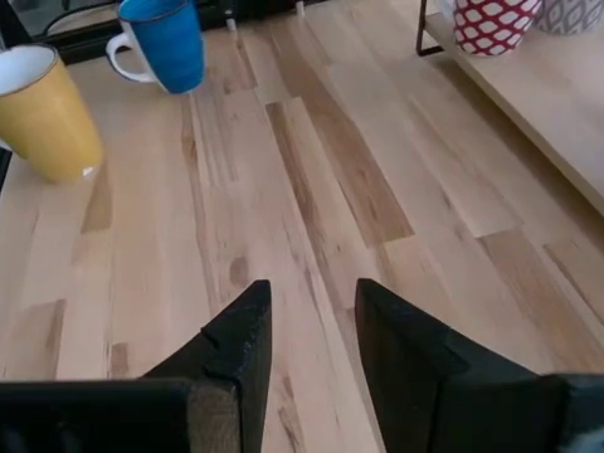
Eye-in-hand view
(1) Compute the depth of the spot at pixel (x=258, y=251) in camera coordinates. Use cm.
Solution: About 35.9 cm.
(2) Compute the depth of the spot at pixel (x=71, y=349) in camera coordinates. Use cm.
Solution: About 31.6 cm.
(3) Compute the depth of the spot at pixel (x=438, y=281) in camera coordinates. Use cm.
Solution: About 32.6 cm.
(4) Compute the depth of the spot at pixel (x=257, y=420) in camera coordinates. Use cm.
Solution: About 7.7 cm.
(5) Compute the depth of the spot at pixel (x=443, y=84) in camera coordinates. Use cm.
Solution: About 47.7 cm.
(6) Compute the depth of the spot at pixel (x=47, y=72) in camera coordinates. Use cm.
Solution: About 35.8 cm.
